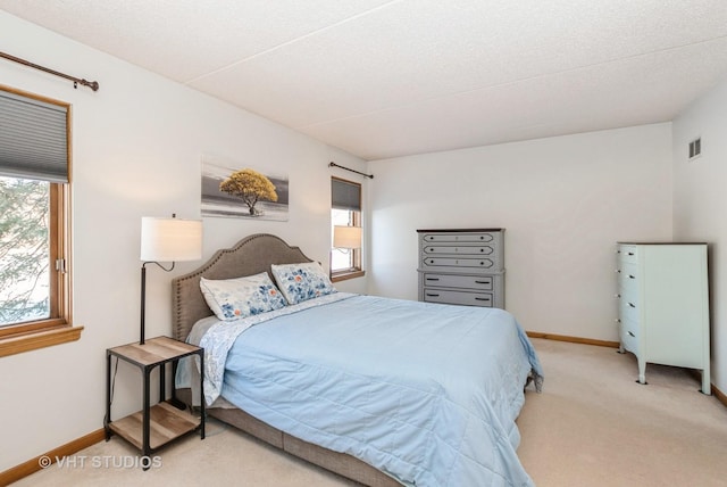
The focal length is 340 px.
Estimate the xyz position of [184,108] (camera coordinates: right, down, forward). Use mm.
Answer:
(-1433, -1078, 2707)

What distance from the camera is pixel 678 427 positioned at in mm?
2262

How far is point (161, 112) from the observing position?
8.38 ft

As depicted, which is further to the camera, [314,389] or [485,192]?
[485,192]

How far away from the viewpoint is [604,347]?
3.87m

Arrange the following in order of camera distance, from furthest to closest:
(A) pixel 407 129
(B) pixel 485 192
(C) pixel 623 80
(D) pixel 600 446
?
(B) pixel 485 192 → (A) pixel 407 129 → (C) pixel 623 80 → (D) pixel 600 446

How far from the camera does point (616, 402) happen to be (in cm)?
262

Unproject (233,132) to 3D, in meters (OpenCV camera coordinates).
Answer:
(-1.19, -1.02, 3.10)

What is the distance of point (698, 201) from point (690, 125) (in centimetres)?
75

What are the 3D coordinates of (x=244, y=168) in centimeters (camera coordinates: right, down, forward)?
(-112, -70, 320)

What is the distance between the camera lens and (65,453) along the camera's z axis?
2010mm

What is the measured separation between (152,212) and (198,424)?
1505 millimetres

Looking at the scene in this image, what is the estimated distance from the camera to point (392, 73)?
249 cm

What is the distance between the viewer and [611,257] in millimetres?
3865

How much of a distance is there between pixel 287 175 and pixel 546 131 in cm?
300

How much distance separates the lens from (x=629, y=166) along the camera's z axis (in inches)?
148

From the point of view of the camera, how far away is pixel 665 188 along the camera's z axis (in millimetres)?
3650

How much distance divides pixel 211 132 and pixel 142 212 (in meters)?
0.93

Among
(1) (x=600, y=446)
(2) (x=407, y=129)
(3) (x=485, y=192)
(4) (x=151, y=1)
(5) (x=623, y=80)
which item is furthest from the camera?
(3) (x=485, y=192)

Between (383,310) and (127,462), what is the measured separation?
191cm

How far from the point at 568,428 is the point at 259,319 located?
2248 mm

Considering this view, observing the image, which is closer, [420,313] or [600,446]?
[600,446]
